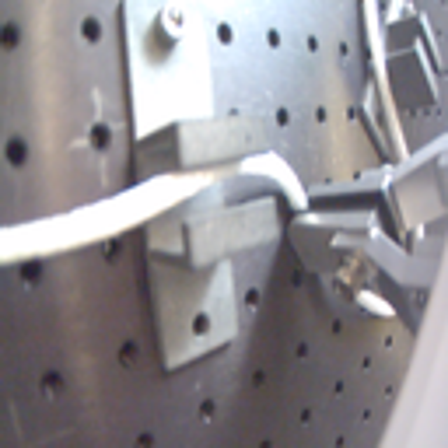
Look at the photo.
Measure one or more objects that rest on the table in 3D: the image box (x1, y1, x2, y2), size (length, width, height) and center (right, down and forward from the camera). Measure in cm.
gray metal bracket: [136, 116, 270, 178], [2.9, 0.9, 2.8], [-0.8, -1.6, 10.5] cm
gray metal bracket: [147, 189, 280, 371], [3.9, 3.0, 2.8], [-0.4, 1.4, 10.8] cm

